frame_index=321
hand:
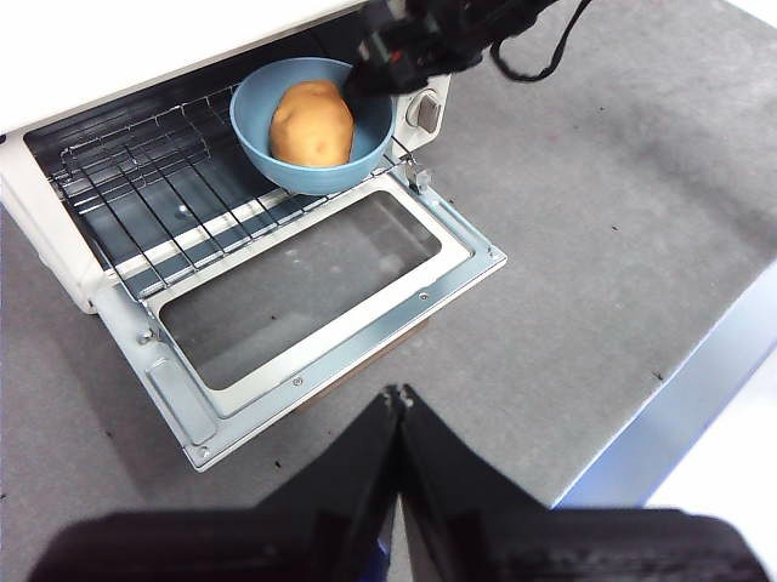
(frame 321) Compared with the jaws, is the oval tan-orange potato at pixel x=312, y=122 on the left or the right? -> Left
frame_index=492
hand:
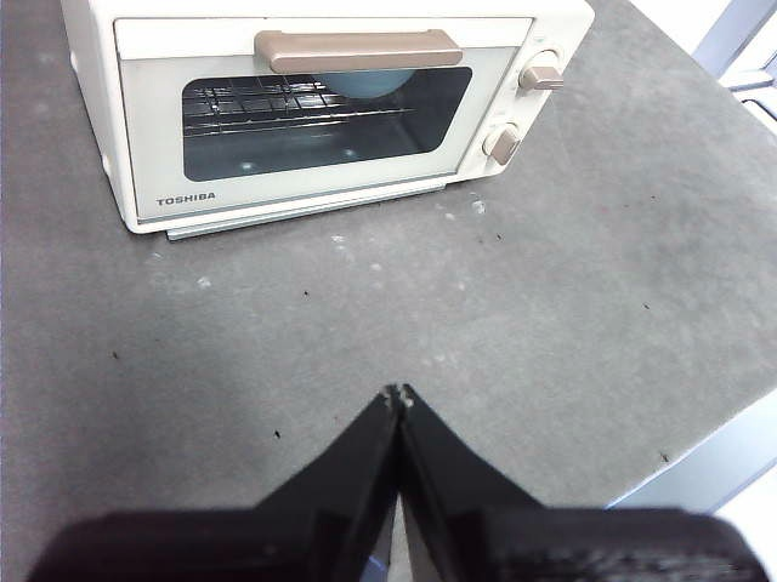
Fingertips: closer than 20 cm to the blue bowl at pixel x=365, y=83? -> No
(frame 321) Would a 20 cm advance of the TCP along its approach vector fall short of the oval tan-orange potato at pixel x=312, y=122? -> Yes
